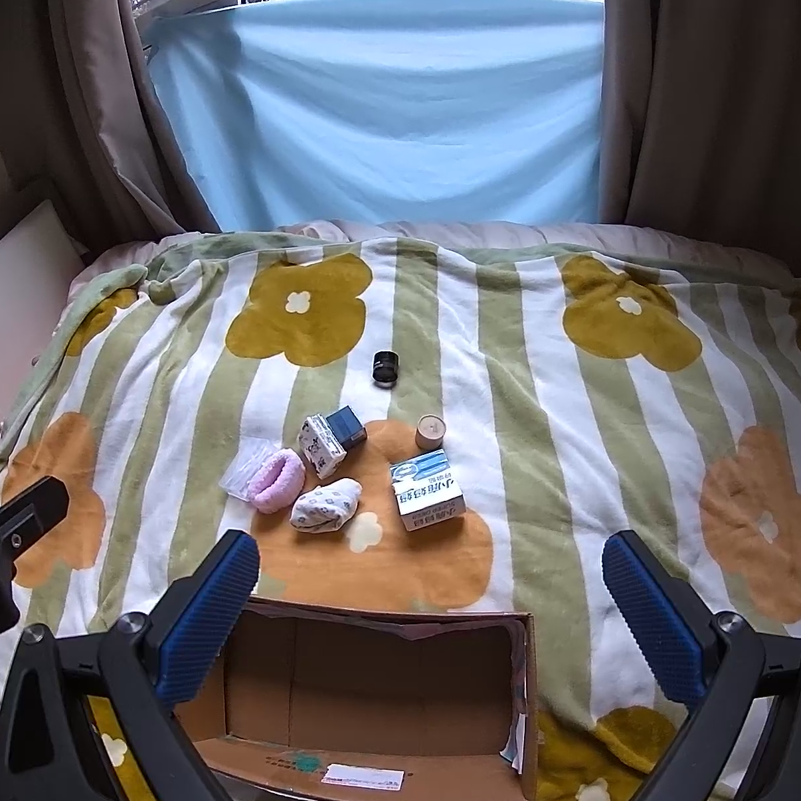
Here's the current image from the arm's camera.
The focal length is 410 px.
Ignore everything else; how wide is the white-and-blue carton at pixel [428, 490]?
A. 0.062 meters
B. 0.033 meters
A
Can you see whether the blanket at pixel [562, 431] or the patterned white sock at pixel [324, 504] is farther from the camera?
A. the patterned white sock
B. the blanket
B
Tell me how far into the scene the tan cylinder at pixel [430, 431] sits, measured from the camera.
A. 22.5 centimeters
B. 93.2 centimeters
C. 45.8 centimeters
C
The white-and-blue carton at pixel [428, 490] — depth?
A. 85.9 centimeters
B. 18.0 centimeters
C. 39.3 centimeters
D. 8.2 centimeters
C
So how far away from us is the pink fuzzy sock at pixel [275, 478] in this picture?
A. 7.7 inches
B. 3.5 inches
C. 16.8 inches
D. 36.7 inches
C
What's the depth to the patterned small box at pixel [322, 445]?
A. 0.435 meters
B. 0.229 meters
A
